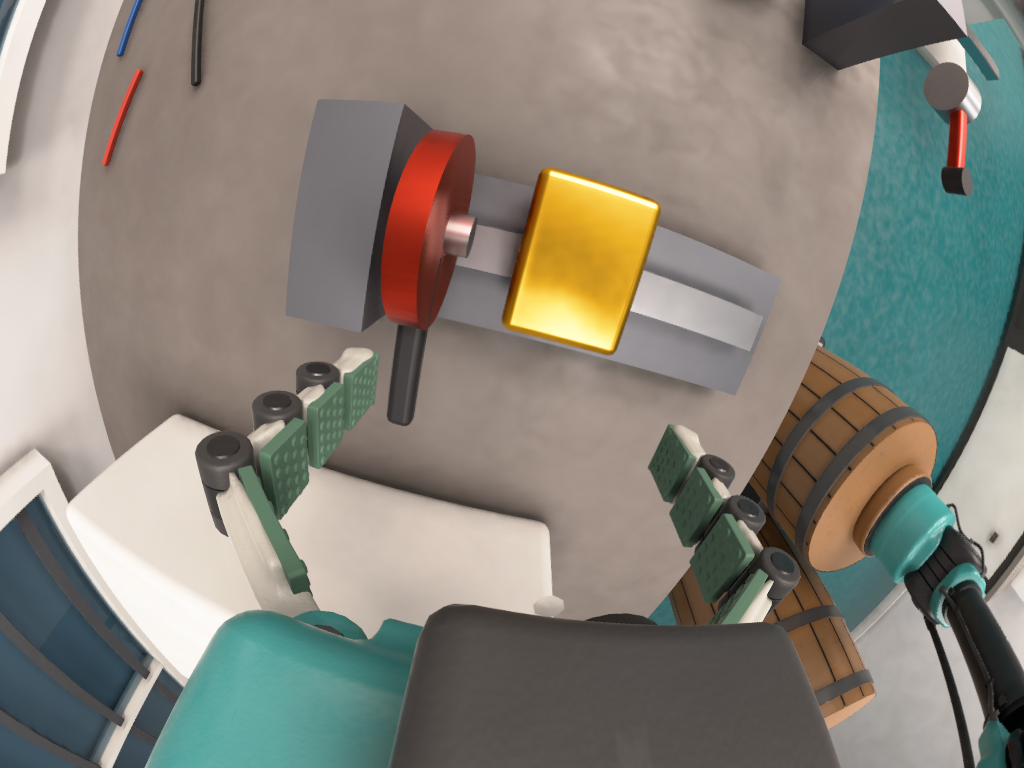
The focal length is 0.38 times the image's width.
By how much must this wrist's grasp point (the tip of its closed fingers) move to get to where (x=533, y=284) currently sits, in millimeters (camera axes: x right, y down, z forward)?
(8, -65, 55)

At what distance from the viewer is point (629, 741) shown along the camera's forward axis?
0.58 inches

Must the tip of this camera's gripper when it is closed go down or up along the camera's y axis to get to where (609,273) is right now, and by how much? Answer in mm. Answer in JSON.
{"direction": "up", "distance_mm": 71}

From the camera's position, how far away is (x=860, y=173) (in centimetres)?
23.9

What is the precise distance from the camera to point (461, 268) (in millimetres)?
274

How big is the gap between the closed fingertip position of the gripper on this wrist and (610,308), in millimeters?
94

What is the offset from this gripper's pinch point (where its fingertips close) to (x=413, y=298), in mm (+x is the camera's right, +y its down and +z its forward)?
(-45, -48, 9)

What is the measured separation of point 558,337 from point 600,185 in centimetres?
8.7

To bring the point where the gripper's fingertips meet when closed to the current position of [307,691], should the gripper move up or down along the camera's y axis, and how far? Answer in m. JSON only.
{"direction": "down", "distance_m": 0.019}

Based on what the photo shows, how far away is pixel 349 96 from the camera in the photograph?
0.245 m

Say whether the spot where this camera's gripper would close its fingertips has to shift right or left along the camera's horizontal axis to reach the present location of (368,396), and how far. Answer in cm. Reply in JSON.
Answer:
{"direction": "left", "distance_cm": 5.8}

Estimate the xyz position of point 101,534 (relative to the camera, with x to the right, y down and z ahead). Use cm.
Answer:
(-37.2, 13.6, 19.1)

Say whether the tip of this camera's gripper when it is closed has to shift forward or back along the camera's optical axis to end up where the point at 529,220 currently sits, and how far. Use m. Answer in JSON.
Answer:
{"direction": "forward", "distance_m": 0.044}

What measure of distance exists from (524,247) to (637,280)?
0.064 metres

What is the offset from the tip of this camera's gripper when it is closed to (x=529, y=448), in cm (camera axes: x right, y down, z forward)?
(1.3, 5.1, 22.5)

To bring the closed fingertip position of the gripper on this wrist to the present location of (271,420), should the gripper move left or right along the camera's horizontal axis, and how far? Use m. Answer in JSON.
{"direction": "left", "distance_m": 0.066}

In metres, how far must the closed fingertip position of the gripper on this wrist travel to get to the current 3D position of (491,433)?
0.224

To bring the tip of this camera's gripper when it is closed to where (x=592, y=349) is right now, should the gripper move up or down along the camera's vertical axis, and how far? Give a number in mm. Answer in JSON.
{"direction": "up", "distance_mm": 31}

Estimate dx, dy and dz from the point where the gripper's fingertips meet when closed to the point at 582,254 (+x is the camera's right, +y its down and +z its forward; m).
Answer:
(0.034, -0.080, 0.048)

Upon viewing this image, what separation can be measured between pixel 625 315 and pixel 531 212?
0.077 metres
